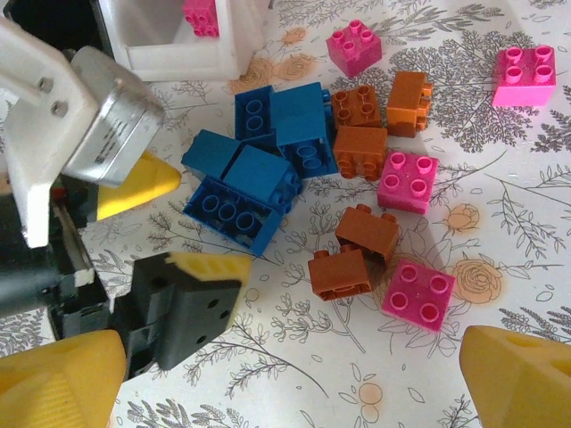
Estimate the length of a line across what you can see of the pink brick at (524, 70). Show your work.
Actual span ≈ 3.6 cm
Opposite edges: (524, 49), (524, 105)
Span in pixels = 105 - 49 = 56 px
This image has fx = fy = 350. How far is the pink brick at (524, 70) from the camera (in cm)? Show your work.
Distance = focal length * actual span / span in pixels = 350 * 3.6 / 56 = 22.5 cm
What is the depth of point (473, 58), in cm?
25.7
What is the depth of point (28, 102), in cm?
13.3
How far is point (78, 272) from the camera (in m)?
0.139
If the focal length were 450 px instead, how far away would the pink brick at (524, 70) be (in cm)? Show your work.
Distance = focal length * actual span / span in pixels = 450 * 3.6 / 56 = 28.9 cm
